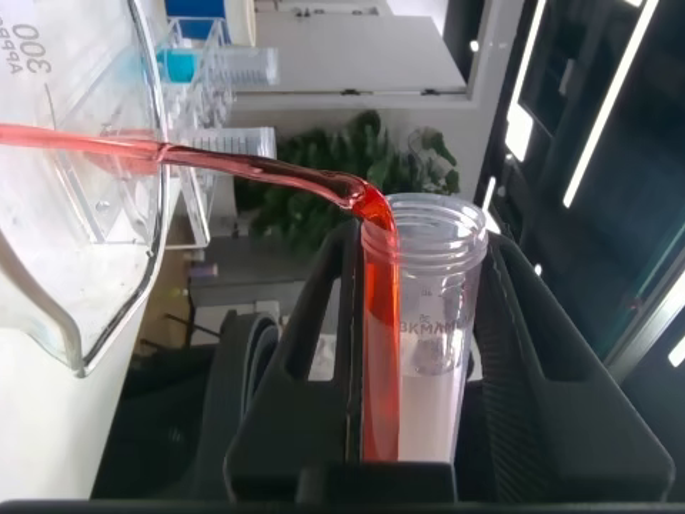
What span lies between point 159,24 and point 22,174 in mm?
322

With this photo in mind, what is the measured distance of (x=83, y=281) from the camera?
303mm

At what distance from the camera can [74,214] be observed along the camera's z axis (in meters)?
0.298

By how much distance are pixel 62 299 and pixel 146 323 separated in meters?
2.349

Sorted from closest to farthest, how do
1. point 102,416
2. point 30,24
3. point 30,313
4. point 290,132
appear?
point 30,313
point 30,24
point 102,416
point 290,132

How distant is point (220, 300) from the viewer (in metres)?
3.367

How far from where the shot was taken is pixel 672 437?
3396 mm

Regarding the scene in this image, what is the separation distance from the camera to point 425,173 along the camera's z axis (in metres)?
3.347

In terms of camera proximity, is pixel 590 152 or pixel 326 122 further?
pixel 590 152

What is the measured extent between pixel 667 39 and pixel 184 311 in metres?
3.968

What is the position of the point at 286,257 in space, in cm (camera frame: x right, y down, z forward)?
(-40.3, 0.6, 344.8)

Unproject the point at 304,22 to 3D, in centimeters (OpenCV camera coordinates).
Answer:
(-25.8, -164.7, 328.5)

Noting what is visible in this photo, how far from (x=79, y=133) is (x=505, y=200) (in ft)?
18.818

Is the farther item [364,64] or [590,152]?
[590,152]

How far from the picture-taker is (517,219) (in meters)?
5.350

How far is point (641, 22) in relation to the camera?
3335 mm

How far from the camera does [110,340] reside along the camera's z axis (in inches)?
12.86

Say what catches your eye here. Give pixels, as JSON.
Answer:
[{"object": "beaker", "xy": [64, 186]}]
